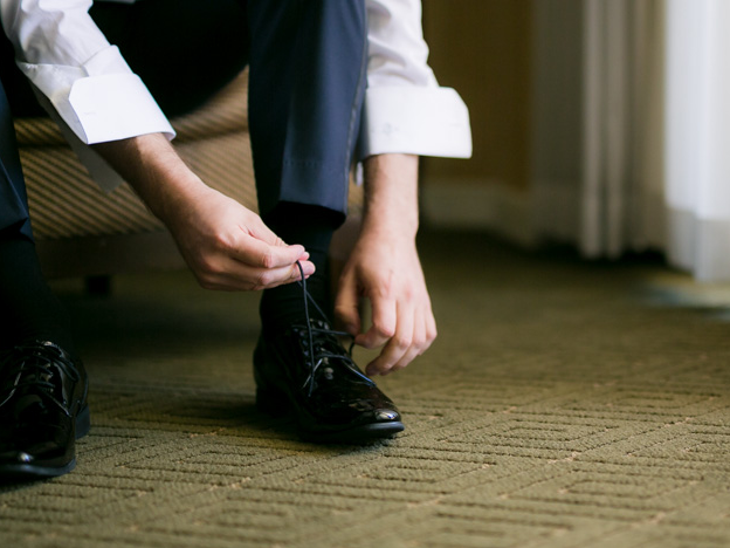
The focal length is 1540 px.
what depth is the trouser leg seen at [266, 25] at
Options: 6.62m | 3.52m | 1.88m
1.88m
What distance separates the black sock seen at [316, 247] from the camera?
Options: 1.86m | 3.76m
1.86m
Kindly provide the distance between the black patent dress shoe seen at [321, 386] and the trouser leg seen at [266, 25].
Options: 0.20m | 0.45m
0.45m
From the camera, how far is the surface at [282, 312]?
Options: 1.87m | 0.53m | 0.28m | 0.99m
1.87m
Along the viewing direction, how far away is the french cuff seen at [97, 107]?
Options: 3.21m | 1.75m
1.75m
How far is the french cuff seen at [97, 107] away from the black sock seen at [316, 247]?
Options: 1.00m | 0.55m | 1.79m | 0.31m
0.31m
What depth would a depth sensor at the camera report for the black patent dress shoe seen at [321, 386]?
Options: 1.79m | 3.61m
1.79m
